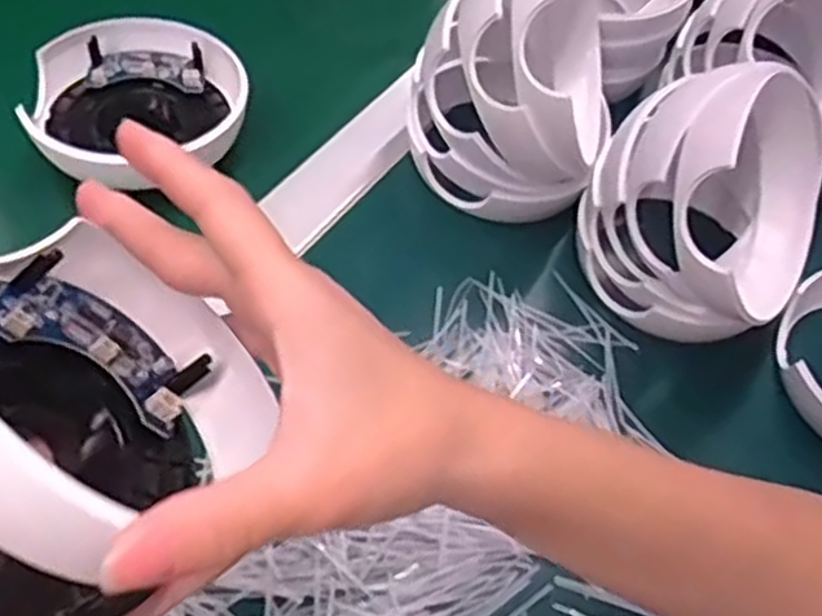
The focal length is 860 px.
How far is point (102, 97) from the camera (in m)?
0.452
